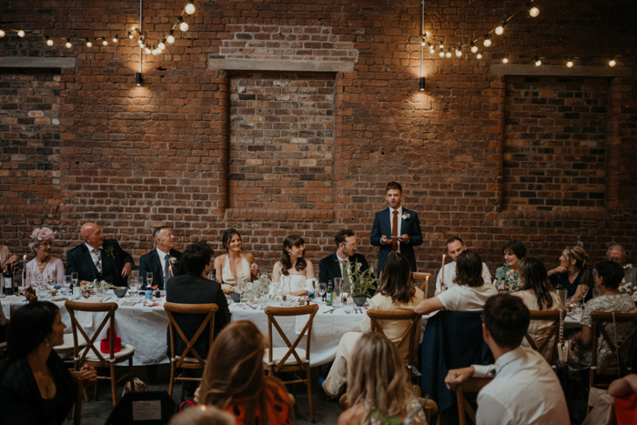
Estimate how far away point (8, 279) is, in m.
4.49
